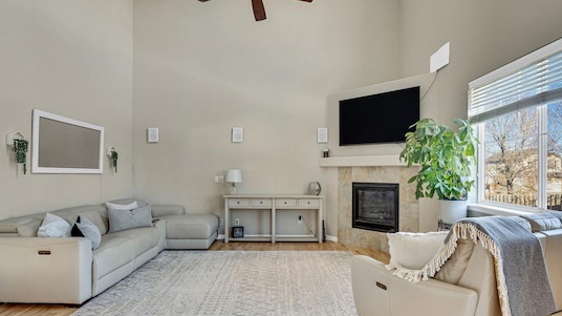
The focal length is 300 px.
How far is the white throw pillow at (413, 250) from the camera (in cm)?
186.0
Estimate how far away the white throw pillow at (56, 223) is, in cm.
298.8
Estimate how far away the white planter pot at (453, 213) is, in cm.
336.9
